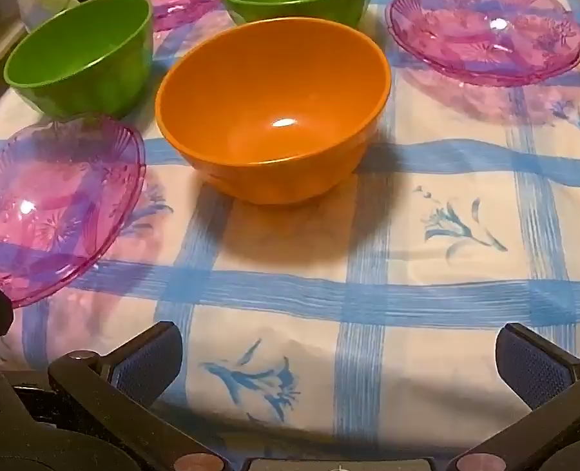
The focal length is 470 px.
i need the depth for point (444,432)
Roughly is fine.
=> Approximately 0.24m
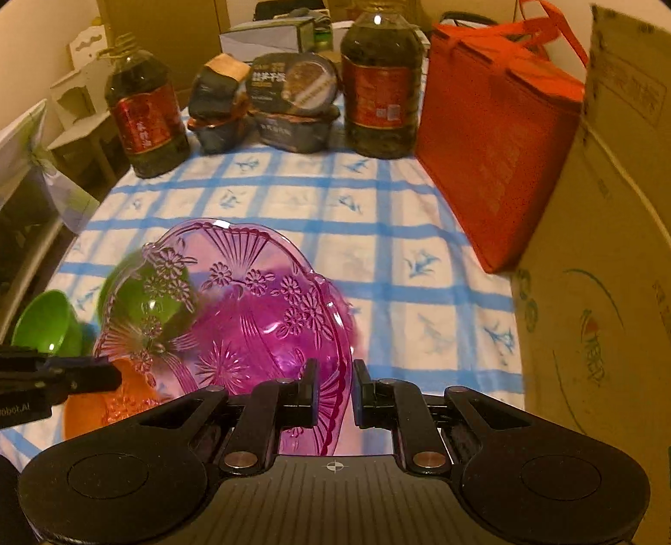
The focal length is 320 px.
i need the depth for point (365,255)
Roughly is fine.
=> Approximately 0.47m
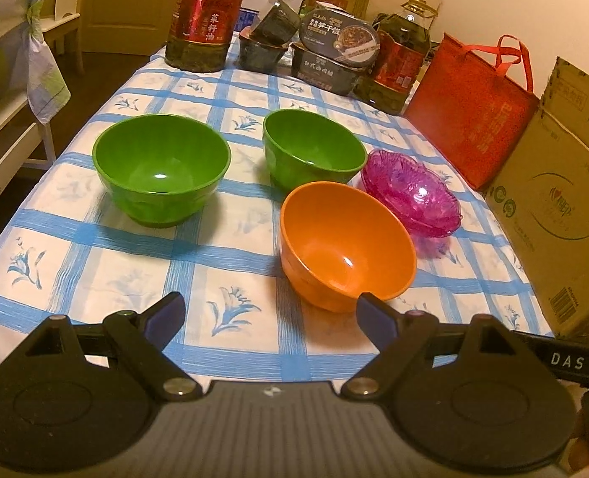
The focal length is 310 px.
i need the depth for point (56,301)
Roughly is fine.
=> Approximately 0.23m
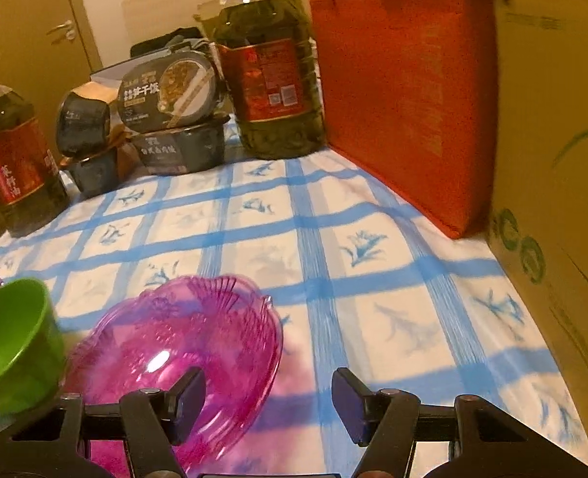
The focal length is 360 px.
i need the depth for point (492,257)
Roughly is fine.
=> Approximately 0.35m
